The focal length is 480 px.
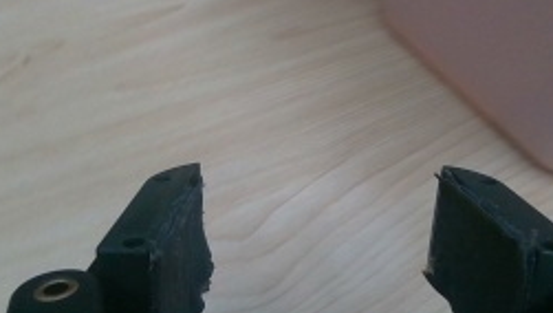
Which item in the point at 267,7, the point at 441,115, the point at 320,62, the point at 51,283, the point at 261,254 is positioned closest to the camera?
the point at 51,283

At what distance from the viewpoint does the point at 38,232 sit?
197 mm

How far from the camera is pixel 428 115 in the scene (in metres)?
0.236

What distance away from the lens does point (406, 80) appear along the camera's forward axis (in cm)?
25.2

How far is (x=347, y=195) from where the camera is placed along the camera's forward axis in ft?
0.679

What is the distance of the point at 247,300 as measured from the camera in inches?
6.97

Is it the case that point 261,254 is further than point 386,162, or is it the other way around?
point 386,162

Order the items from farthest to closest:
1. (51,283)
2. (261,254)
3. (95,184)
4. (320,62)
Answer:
(320,62)
(95,184)
(261,254)
(51,283)

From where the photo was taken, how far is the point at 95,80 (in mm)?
254

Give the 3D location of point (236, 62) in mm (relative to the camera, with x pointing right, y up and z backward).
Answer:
(-21, 50, -261)

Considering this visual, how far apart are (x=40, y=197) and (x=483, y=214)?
187 mm

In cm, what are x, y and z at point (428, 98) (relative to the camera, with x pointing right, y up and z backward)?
(7.7, 2.9, -24.4)

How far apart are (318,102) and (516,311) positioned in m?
0.175

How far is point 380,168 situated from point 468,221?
0.126m

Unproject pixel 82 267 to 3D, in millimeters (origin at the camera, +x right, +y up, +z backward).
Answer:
(-77, -44, -186)

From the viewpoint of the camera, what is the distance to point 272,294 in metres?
0.179

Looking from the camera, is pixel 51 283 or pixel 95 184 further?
pixel 95 184

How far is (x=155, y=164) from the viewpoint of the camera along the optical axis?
219 mm

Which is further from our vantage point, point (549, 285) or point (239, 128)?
point (239, 128)

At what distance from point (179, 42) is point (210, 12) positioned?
32mm

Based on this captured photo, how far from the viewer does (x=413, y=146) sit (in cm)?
22.4

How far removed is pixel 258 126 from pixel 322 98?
0.037m
